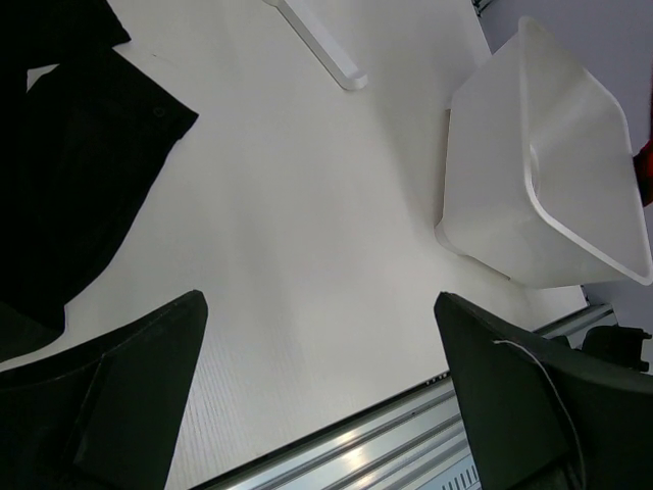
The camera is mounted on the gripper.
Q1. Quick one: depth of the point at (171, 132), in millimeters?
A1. Approx. 410 mm.

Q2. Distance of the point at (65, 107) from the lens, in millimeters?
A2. Approx. 359 mm.

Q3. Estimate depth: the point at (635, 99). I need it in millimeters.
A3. Approx. 719 mm.

